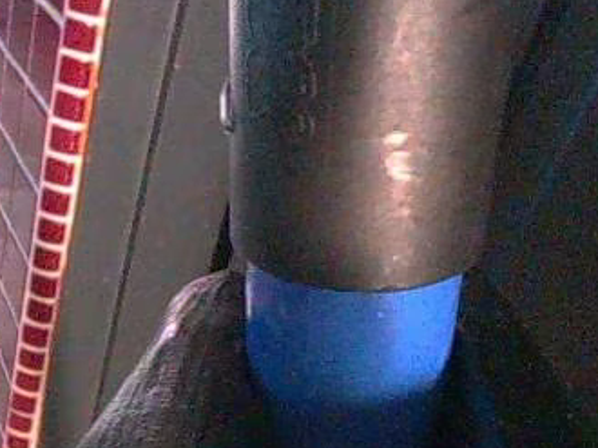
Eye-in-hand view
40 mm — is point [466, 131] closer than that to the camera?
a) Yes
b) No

b)

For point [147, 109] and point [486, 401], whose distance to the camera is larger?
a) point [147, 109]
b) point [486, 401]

a)

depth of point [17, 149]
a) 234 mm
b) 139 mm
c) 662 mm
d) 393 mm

d)

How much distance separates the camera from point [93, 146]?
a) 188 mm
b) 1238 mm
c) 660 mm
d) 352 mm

d)

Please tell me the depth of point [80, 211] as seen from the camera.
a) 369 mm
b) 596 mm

a)

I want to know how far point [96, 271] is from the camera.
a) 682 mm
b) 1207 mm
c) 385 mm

c)

